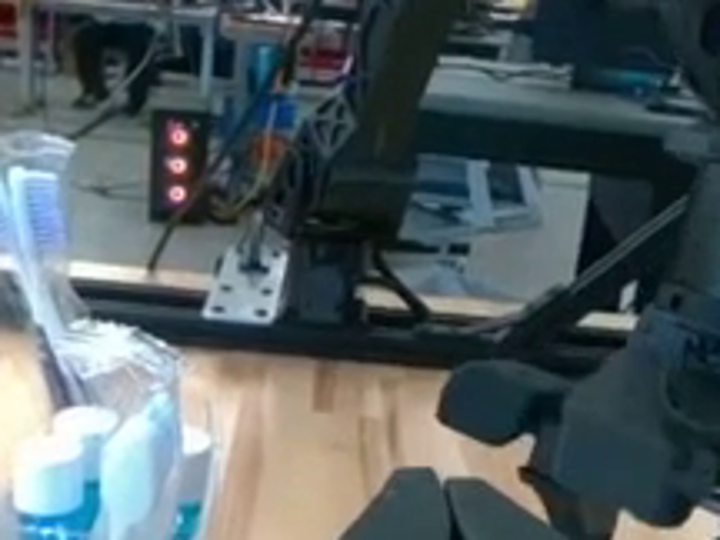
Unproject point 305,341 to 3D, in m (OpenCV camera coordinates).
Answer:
(-0.040, 0.052, 0.773)

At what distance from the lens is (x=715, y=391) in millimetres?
374

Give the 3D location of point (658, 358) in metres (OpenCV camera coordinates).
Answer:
(0.108, 0.032, 0.392)

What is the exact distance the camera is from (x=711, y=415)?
0.371 meters

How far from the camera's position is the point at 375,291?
86.7 centimetres

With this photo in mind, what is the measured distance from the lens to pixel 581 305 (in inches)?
31.16

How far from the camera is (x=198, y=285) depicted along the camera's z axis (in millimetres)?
833

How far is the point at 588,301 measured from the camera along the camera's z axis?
31.14 inches

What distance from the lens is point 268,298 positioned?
2.604ft

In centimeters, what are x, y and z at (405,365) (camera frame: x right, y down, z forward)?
(3.2, 6.9, 77.3)

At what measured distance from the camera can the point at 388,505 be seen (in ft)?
0.318

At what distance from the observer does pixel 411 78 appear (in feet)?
2.173

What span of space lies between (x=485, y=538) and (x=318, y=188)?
25.39 inches
